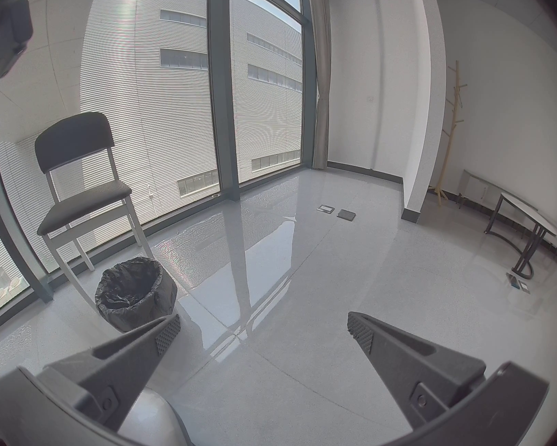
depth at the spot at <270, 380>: 16.2 inches
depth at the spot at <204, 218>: 47.7 inches
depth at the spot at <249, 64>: 50.0 inches
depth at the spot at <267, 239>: 40.3 inches
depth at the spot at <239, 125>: 56.1 inches
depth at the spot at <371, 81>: 71.2 inches
